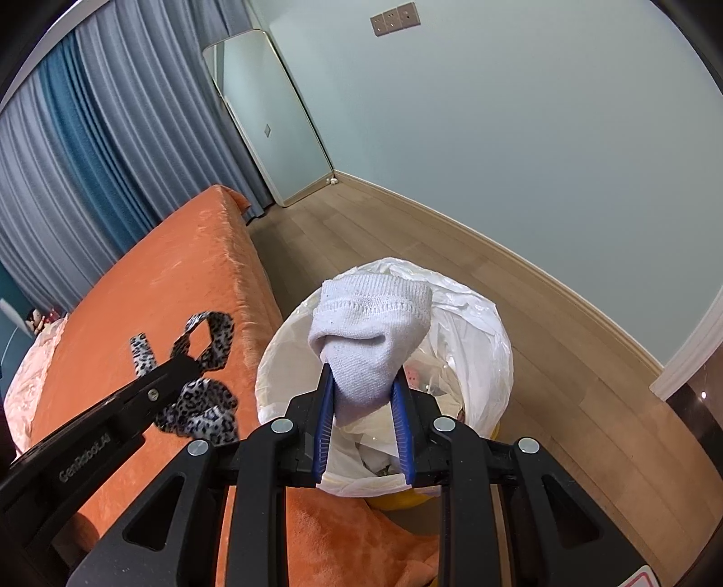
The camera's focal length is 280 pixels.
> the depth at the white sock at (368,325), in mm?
about 107 mm
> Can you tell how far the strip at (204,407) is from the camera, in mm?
about 113 mm
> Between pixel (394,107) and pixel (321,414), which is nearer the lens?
pixel (321,414)
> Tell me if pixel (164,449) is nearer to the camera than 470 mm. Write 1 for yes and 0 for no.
1
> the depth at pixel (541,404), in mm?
about 605 mm
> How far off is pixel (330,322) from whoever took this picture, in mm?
about 113 mm
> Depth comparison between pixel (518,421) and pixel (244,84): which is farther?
pixel (244,84)
